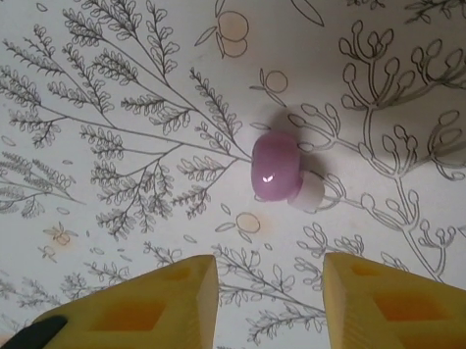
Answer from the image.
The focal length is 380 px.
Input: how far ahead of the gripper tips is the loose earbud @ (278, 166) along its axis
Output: 2.5 cm
